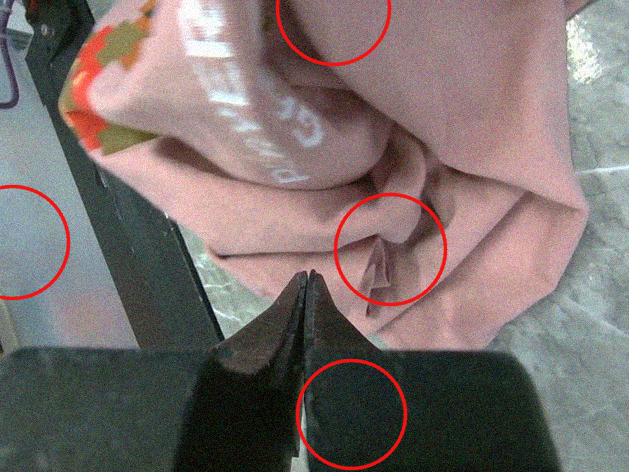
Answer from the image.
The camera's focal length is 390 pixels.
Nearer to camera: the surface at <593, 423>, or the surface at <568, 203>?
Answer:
The surface at <568, 203>
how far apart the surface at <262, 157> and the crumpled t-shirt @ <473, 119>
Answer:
Approx. 0.094 m
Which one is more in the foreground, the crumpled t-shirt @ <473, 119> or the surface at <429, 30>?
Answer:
The surface at <429, 30>
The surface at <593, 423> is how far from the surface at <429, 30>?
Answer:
Approx. 0.189 m
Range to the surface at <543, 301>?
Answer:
Approx. 0.184 m
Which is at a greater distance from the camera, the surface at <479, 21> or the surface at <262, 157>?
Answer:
The surface at <479, 21>
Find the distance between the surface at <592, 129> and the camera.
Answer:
Approx. 0.164 m
